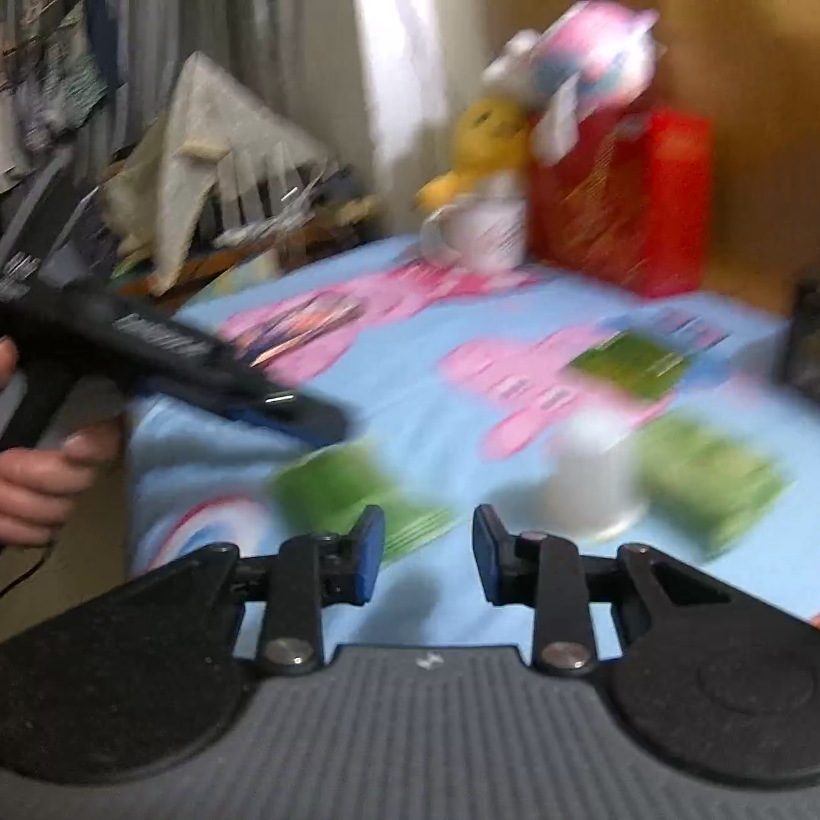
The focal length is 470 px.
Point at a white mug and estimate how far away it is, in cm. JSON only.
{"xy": [477, 231], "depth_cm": 52.2}
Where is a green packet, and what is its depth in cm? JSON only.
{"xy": [706, 479], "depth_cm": 17.9}
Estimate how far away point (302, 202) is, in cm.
82.6
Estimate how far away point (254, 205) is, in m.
0.805
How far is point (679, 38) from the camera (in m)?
0.363
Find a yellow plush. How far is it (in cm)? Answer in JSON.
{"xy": [492, 132], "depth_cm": 53.0}
